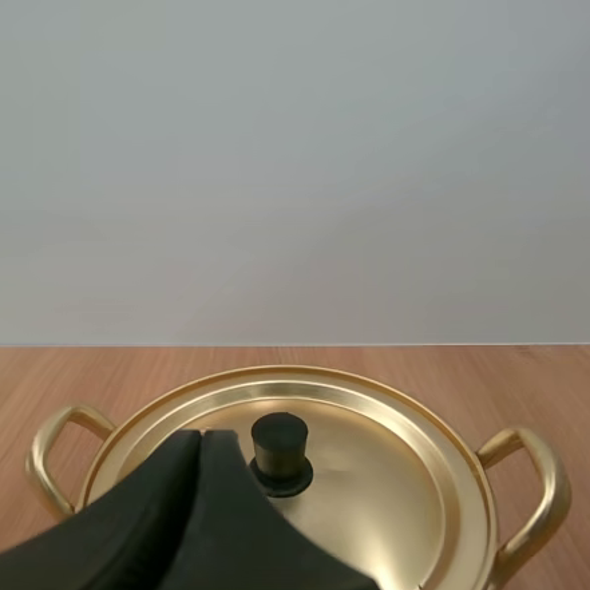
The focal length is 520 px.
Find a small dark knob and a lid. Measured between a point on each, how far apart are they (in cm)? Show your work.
Small dark knob: at (280, 434), depth ≈ 20.5 cm
Lid: at (392, 495), depth ≈ 21.4 cm
Offset in the image plane ≈ 5.4 cm
Depth offset = 21.4 - 20.5 = 0.9 cm
Distance = sqrt(offset in the image plane^2 + depth offset^2) = sqrt(5.4^2 + 0.9^2) = 5.5 cm
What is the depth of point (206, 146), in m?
0.366
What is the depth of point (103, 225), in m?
0.398
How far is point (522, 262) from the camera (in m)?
0.402
